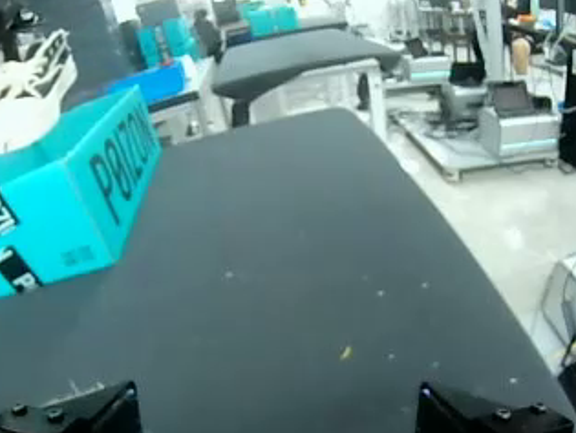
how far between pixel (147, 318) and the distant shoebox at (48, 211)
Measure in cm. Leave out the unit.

18.8

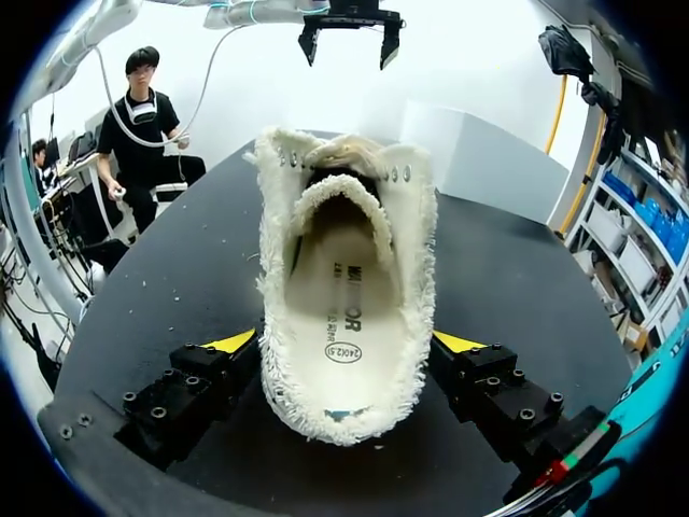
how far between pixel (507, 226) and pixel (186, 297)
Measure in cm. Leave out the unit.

41.0

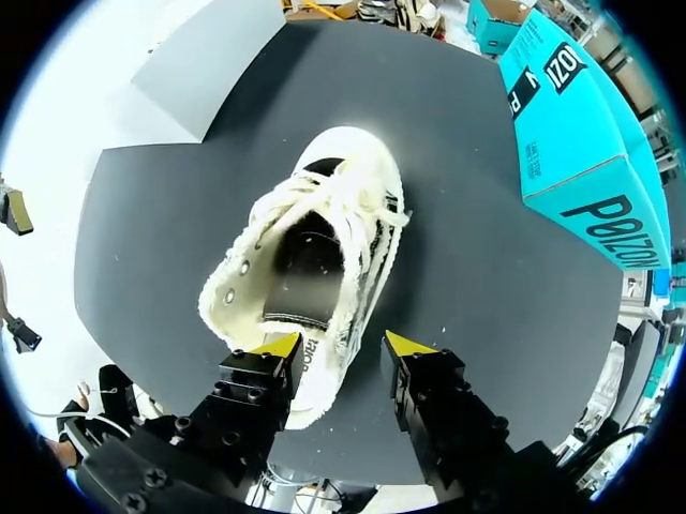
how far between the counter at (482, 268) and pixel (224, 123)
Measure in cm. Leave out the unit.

33.8

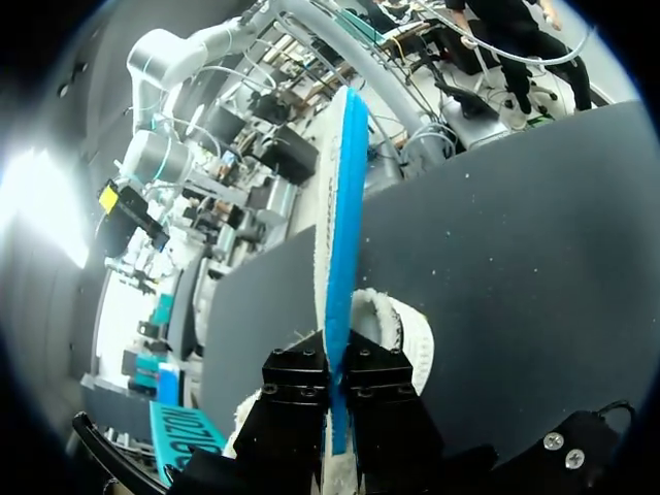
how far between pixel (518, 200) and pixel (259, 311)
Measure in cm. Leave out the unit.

37.8

